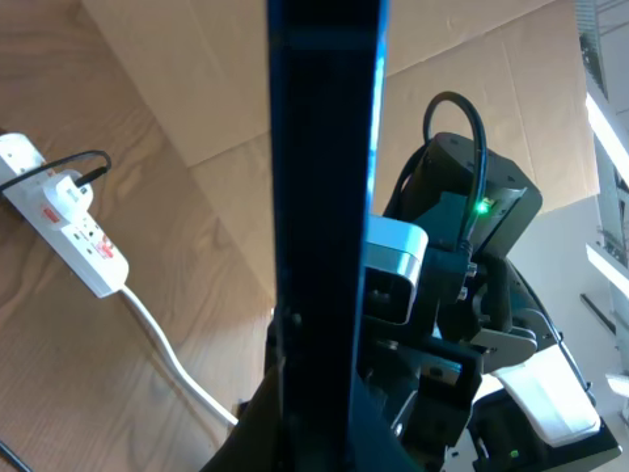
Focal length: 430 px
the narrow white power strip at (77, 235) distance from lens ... 48.7 centimetres
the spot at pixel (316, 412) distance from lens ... 6.6 centimetres
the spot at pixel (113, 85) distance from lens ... 74.5 centimetres
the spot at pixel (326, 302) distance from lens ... 5.7 centimetres
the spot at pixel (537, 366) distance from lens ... 31.9 centimetres
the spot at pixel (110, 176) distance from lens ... 63.8 centimetres
